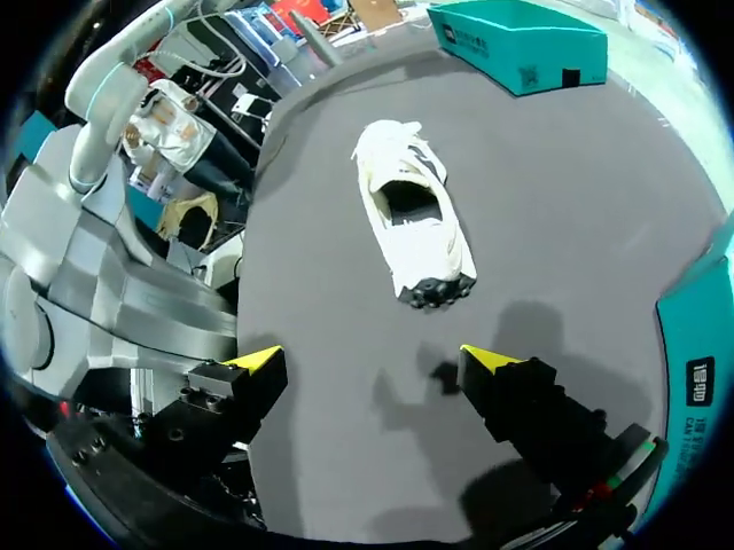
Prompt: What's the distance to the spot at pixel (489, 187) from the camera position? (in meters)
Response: It's 0.280 meters away.

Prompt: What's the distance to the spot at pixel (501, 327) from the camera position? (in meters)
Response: 0.219 meters, roughly.

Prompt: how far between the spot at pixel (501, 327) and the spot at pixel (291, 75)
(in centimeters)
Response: approx 494.1 centimeters

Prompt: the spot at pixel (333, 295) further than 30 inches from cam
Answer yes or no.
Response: no

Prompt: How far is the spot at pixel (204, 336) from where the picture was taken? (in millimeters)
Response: Estimated at 571 millimeters.

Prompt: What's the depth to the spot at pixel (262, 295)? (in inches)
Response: It's roughly 15.1 inches from the lens.

